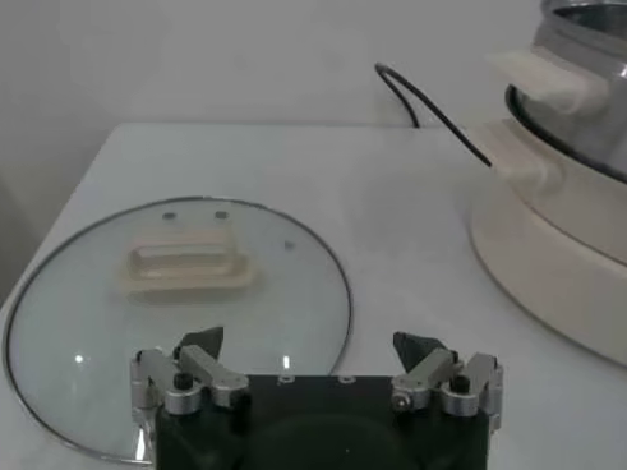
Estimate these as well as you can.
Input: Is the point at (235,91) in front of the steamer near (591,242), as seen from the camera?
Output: no
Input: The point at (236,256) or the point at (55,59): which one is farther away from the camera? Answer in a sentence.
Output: Of the point at (236,256) and the point at (55,59), the camera is farther from the point at (55,59).
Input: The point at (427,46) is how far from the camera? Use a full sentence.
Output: The distance between the camera and the point at (427,46) comes out to 0.585 meters.
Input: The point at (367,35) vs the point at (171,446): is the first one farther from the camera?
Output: yes
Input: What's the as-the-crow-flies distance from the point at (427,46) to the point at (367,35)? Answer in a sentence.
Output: A string stretched from the point at (427,46) to the point at (367,35) would measure 0.086 meters.
